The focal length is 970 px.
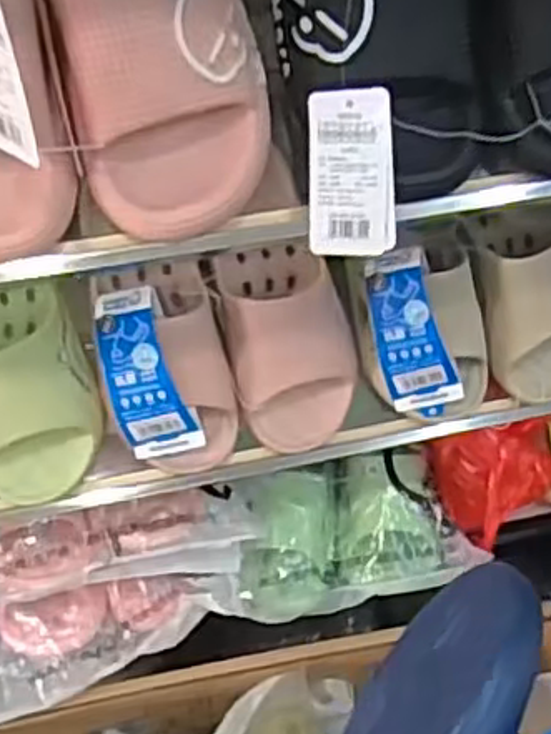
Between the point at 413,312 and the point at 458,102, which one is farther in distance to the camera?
the point at 413,312

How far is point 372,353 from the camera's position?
0.812m

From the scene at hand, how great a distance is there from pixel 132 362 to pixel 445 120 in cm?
29.4

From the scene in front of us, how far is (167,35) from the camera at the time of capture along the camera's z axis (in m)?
0.551

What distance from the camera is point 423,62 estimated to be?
0.588 m

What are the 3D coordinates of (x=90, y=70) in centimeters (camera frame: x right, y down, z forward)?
(-9.8, -15.6, 55.3)

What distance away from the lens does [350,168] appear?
582mm

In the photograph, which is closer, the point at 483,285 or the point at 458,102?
the point at 458,102

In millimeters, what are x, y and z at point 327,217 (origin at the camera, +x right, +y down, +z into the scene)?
(31, -87, 591)

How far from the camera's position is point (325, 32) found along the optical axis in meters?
0.566

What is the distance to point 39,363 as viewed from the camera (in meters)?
0.757

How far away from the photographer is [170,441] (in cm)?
77.4

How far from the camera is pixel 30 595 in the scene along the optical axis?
33.52 inches

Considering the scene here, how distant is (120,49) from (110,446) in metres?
0.365

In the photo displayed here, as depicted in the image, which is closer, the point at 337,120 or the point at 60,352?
the point at 337,120

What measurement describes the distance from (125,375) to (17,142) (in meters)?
0.285

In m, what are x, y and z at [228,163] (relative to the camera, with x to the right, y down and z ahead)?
(-0.026, -0.116, 0.585)

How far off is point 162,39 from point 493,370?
408mm

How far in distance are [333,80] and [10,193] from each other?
0.192m

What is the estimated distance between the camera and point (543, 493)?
0.983 meters

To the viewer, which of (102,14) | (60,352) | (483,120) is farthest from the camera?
(60,352)

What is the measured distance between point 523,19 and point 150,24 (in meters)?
0.216

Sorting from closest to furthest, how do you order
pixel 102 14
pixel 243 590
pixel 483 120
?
pixel 102 14, pixel 483 120, pixel 243 590
